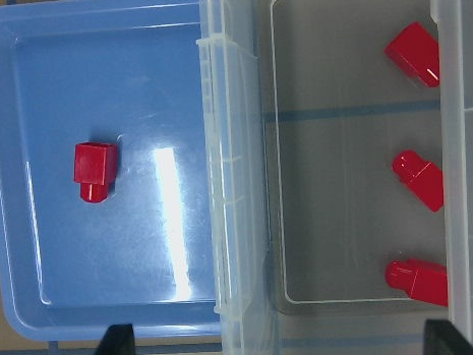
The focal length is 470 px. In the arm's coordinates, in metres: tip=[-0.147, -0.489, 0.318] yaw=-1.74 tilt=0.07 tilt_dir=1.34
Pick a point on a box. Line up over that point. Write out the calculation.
Box: at (310, 112)
Spot straight below the gripper: (273, 187)
Error right in the image ~ 0.037 m
Error up in the image ~ 0.075 m
Image right, in the arm's axes = (cos(yaw), sin(yaw)) = (cos(-1.74), sin(-1.74)) = (-0.168, -0.986)
Image up, in the arm's axes = (-sin(yaw), cos(yaw)) = (0.986, -0.168)
Move = error right * image right + error up * image up = 0.037 * (-0.168, -0.986) + 0.075 * (0.986, -0.168) = (0.068, -0.049) m
Target = tip + move = (-0.147, -0.489) + (0.068, -0.049) = (-0.079, -0.538) m
Distance to move = sqrt(0.068**2 + (-0.049)**2) = 0.084 m
Lined up before moving (within 0.02 m)? 0.084 >= 0.02, so no
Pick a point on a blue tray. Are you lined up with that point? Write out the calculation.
Blue tray: at (100, 69)
Spot straight below the gripper: (273, 187)
Error right in the image ~ -0.175 m
Error up in the image ~ 0.119 m
Image right, in the arm's axes = (cos(yaw), sin(yaw)) = (cos(-1.74), sin(-1.74)) = (-0.168, -0.986)
Image up, in the arm's axes = (-sin(yaw), cos(yaw)) = (0.986, -0.168)
Move = error right * image right + error up * image up = -0.175 * (-0.168, -0.986) + 0.119 * (0.986, -0.168) = (0.147, 0.153) m
Target = tip + move = (-0.147, -0.489) + (0.147, 0.153) = (0.000, -0.336) m
Distance to move = sqrt(0.147**2 + 0.153**2) = 0.212 m
Lined up (within 0.02 m)? 0.212 >= 0.02, so no
